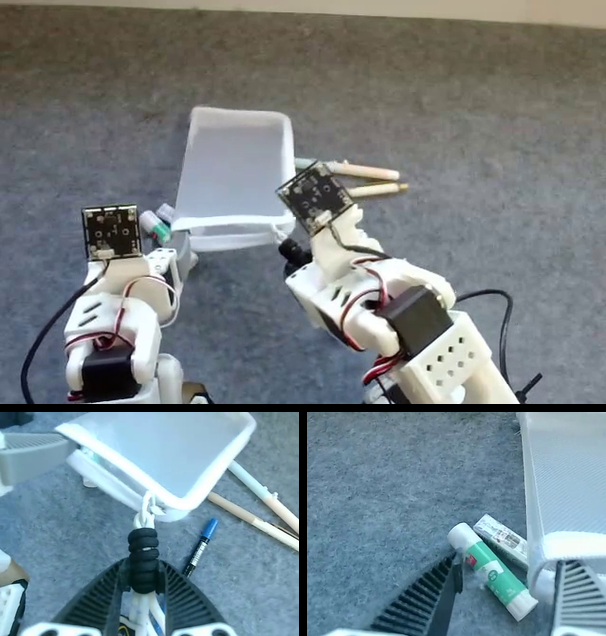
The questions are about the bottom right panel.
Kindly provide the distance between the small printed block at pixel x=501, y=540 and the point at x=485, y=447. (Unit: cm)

Close to 12.3 cm.

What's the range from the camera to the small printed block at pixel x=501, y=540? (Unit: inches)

It's about 9.0 in away.

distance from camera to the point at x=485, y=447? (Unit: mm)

The camera is 302 mm from the point at x=485, y=447.

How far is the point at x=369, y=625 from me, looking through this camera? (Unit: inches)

The camera is 3.3 in from the point at x=369, y=625.

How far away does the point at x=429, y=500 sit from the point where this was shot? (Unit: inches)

About 10.6 in.

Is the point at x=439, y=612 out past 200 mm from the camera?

nope

